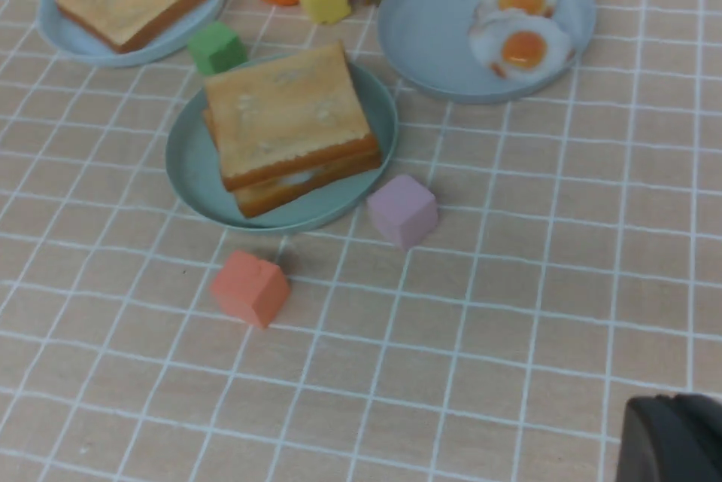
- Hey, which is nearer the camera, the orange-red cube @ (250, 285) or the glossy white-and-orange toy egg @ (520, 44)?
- the orange-red cube
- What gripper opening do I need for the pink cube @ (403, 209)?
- 1.9 inches
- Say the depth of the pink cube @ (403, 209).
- 18.7 inches
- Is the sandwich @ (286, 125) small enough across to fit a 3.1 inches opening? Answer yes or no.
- no
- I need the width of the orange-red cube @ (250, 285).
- 1.9 inches
